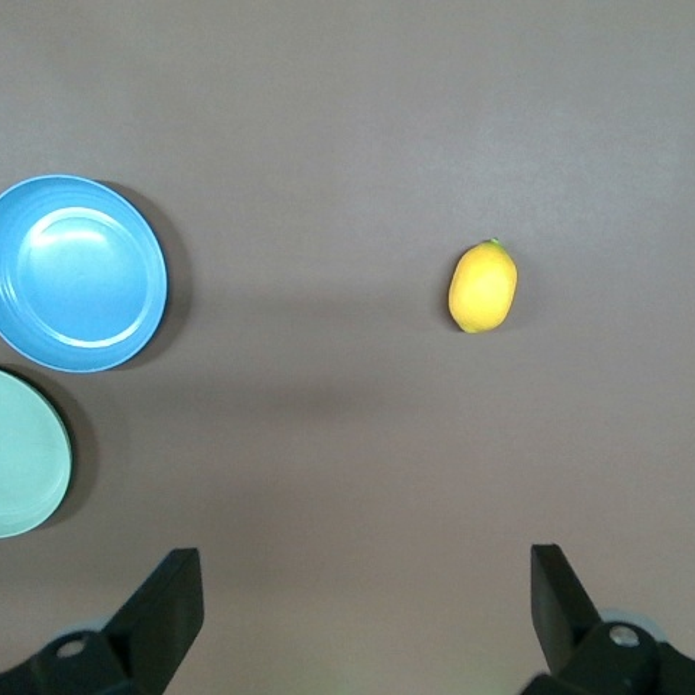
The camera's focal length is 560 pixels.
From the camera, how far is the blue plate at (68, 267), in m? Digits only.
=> 0.566
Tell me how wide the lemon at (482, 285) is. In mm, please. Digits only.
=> 59
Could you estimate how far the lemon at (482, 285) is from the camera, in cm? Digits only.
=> 51.4
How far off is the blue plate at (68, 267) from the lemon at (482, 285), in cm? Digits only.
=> 41.8
